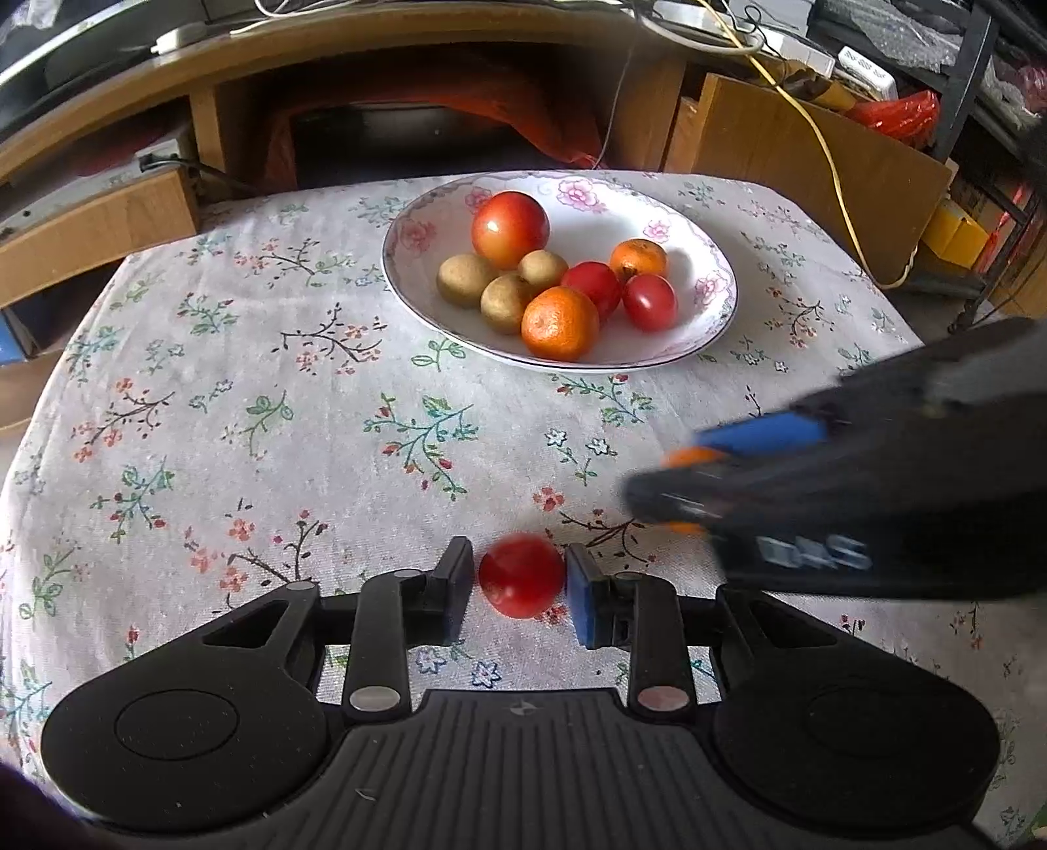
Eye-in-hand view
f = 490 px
Ignore everything else; how wide is the tomato, in cm? -> ~2.6cm
Along the viewing direction, how far away is the tomato, in cm? -> ~13.7cm
